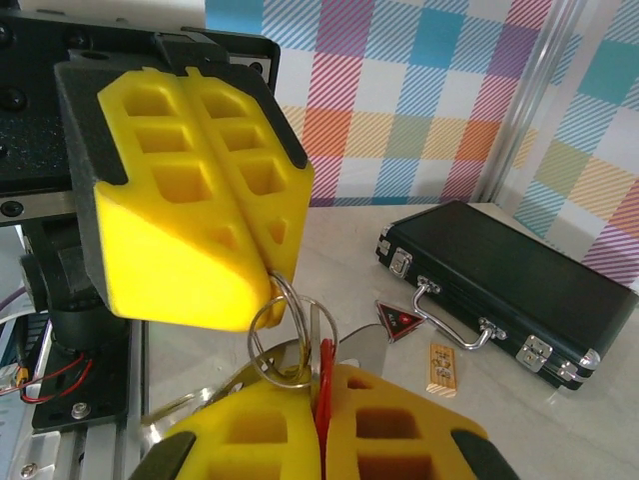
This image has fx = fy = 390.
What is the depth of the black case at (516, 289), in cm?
47.3
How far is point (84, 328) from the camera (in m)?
0.346
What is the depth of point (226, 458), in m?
0.059
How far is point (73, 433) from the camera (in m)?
0.321
